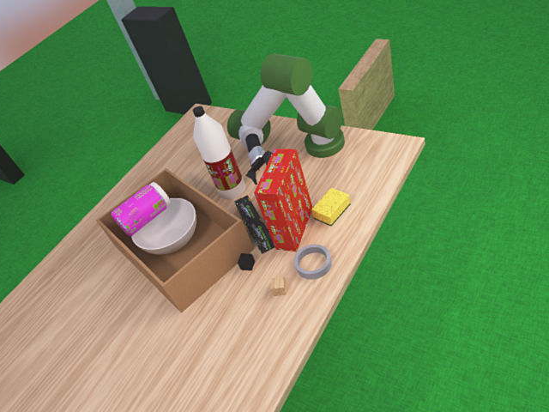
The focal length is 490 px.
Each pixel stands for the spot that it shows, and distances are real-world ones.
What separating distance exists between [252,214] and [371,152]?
0.42 metres

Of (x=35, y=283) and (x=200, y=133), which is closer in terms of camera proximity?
(x=200, y=133)

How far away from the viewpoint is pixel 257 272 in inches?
51.32

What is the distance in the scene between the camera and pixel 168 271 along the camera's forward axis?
54.35 inches

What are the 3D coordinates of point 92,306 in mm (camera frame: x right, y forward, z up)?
(-507, 1364, -280)

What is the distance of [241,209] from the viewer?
142.7cm

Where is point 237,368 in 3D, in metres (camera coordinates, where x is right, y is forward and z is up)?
(-0.085, 1.125, -0.371)

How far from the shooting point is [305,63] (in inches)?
51.07

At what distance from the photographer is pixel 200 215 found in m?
1.51

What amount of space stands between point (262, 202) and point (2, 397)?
0.82 metres

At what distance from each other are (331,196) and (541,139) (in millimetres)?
1735

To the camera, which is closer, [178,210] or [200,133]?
[200,133]

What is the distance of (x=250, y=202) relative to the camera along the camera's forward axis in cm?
143.7

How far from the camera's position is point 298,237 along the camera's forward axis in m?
1.32

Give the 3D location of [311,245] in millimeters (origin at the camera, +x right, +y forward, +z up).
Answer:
(97, 1291, -102)

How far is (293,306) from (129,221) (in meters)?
0.51

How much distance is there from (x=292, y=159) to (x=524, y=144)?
5.999 feet

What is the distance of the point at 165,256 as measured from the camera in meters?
1.43

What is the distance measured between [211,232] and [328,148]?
44.2 centimetres

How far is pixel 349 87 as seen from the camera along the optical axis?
2623 millimetres
